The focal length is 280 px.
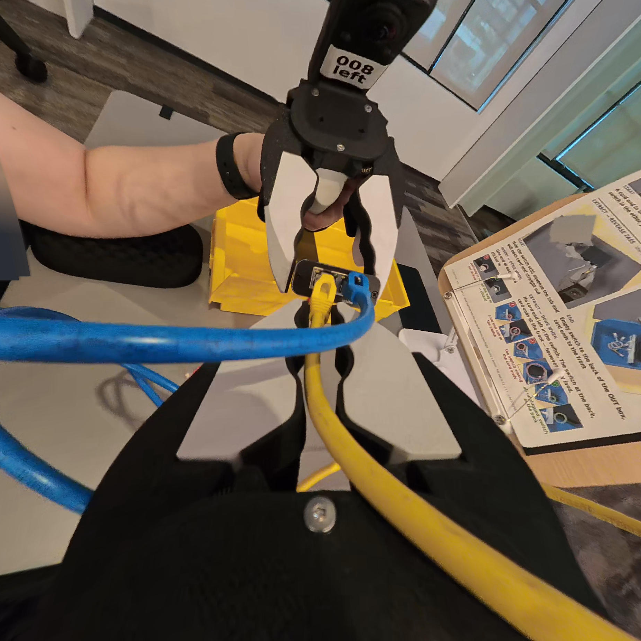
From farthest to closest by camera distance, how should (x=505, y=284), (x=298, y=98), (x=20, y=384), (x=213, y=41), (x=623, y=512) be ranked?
(x=213, y=41), (x=623, y=512), (x=505, y=284), (x=20, y=384), (x=298, y=98)

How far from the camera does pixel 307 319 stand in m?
0.127

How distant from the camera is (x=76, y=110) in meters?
1.427

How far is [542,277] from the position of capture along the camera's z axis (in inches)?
14.76

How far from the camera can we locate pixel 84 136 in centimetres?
136.6

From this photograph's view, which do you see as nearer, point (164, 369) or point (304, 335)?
point (304, 335)

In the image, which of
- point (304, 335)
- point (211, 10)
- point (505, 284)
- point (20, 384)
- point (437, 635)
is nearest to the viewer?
point (437, 635)

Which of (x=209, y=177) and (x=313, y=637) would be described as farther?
(x=209, y=177)

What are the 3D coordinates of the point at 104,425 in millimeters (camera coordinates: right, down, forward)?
(-219, 107, 285)

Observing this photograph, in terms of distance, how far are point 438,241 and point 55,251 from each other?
2.774 metres

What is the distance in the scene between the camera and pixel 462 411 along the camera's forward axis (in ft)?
0.243

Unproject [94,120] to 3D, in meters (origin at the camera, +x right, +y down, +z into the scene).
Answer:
(-1.164, -1.030, 1.446)

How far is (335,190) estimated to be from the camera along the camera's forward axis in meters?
0.221

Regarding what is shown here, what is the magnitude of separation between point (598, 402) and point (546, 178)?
454.8cm

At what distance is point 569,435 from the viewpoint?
31.3 centimetres

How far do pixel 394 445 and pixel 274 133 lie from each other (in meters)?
0.201

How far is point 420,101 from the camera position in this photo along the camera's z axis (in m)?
2.605

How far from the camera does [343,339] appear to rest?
0.079 m

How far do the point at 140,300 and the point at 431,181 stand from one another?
379.4 cm

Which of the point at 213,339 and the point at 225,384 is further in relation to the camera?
the point at 225,384

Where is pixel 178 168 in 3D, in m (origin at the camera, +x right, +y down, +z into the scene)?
(-0.151, -0.161, 0.297)

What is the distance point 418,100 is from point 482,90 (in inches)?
25.34

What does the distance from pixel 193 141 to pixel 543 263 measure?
0.661 meters
